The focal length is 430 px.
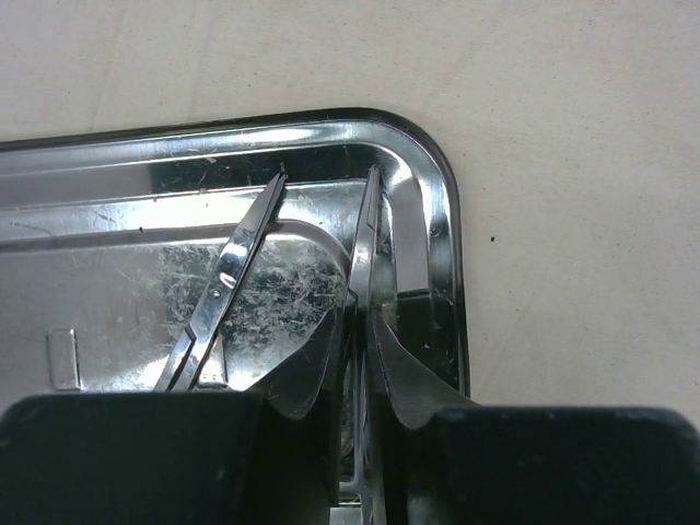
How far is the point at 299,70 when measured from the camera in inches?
5.84

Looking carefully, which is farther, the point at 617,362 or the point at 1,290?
the point at 1,290

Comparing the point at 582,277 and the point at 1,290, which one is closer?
the point at 582,277

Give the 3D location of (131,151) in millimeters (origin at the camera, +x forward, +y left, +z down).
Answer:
(153, 81, -42)

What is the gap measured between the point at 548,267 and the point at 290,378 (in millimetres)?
99

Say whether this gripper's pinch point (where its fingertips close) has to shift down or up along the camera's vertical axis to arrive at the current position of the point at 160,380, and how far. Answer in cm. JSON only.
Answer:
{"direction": "down", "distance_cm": 2.3}

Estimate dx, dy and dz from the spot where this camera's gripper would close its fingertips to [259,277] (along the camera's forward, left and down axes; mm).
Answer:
(3, 34, -15)

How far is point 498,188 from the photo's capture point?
0.14m

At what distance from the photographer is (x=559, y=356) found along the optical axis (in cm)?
14.6

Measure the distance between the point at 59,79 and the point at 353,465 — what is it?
0.18 meters

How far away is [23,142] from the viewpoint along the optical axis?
159mm

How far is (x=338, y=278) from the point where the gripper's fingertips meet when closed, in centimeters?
1.6

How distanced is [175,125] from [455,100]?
9.9 cm

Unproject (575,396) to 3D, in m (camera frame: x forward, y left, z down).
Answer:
(0.146, -0.074, 0.044)

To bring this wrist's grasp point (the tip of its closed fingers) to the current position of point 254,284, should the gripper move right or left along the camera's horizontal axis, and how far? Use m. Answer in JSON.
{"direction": "left", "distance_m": 0.036}

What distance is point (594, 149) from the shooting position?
0.460ft

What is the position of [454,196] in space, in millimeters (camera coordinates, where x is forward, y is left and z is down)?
(143, -32, -24)

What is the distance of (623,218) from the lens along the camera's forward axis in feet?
0.46

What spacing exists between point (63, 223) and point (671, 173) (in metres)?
0.21

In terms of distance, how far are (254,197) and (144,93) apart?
57mm

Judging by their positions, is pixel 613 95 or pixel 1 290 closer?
pixel 613 95

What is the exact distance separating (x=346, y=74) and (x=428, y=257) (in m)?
0.07

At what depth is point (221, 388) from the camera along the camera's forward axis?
0.513ft

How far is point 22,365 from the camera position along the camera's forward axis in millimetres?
165

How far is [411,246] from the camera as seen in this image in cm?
14.8
